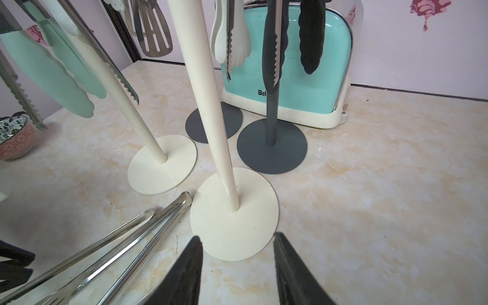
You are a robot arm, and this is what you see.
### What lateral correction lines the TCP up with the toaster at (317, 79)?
Right by 13.2 centimetres

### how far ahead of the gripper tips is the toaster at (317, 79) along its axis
24.5 centimetres

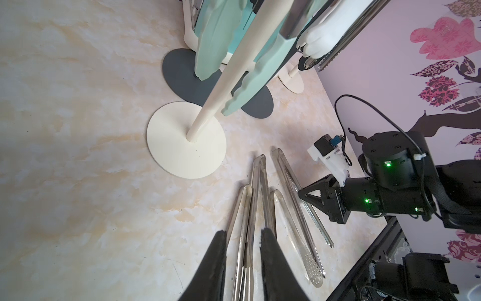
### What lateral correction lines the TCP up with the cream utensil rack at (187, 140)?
Left by 9.6 centimetres

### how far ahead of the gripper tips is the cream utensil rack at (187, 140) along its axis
20.2 centimetres

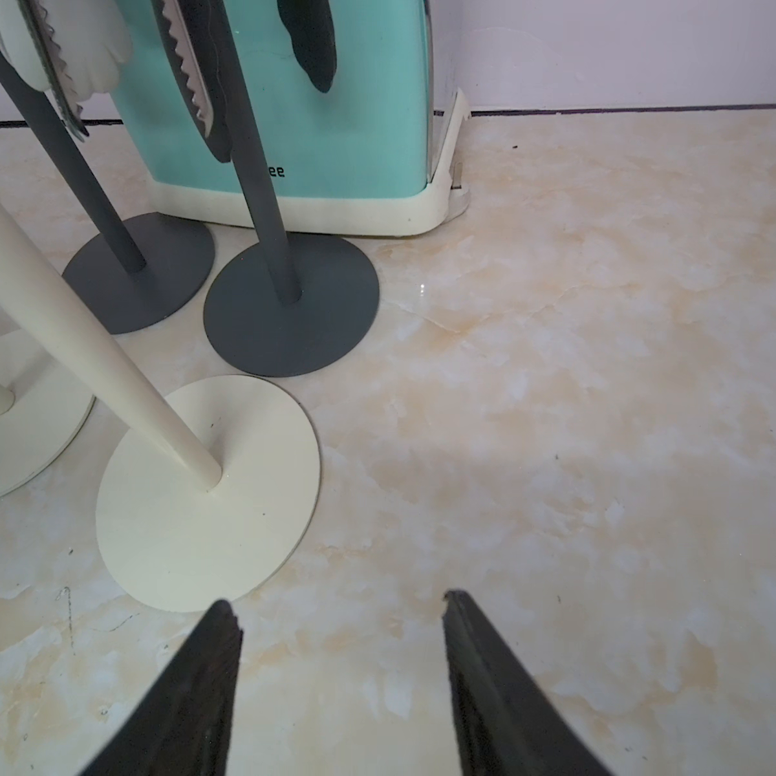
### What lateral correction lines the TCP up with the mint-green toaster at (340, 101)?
Left by 0.3 centimetres

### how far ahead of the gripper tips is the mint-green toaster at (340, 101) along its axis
26.4 centimetres

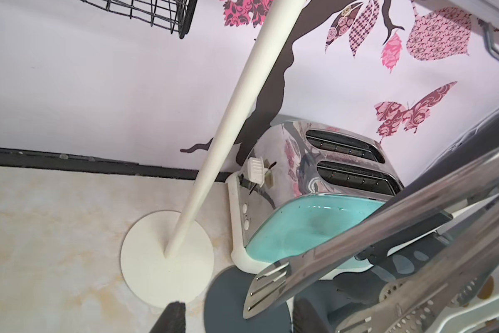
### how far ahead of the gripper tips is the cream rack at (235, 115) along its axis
15.9 centimetres

